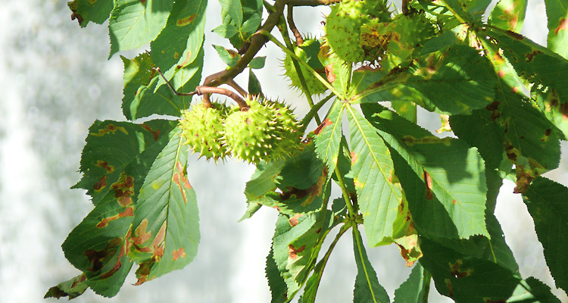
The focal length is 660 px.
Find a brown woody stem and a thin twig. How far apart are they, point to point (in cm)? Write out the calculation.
Brown woody stem: at (294, 26), depth ~ 51.5 cm
Thin twig: at (221, 92), depth ~ 45.0 cm
Gap in the image plane ~ 7.6 cm
Depth gap = 51.5 - 45.0 = 6.5 cm
Distance = sqrt(gap in the image plane**2 + depth gap**2) = sqrt(7.6**2 + 6.5**2) = 10.0 cm
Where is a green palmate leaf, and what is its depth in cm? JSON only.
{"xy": [164, 215], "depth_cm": 47.6}
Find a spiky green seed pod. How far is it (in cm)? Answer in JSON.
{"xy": [261, 132], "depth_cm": 44.1}
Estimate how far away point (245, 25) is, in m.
0.47
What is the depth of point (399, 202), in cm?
41.6
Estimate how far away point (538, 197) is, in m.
0.49
